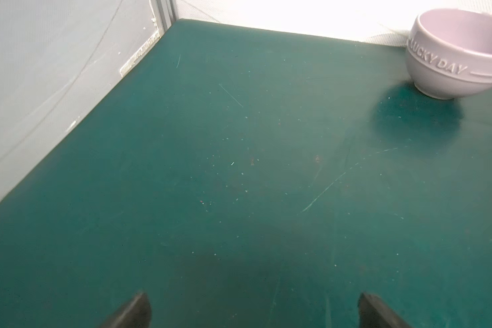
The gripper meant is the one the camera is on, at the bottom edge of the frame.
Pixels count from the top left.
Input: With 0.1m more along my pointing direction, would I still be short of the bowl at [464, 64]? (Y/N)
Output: Y
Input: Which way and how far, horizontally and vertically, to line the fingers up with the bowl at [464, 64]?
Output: right: 0.208m, then up: 0.085m
